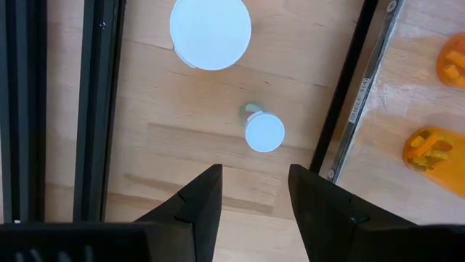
1. Taking the orange bottle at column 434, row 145 as the starting point, is the white cap at column 211, row 25 up or down in the frame?
up
2. Which direction, right or left, gets the orange bottle over to the white cap at column 211, row 25?
left
3. would the gripper's fingertips end up short of the white cap at column 211, row 25 after going 2 cm forward? Yes or no?
Yes.
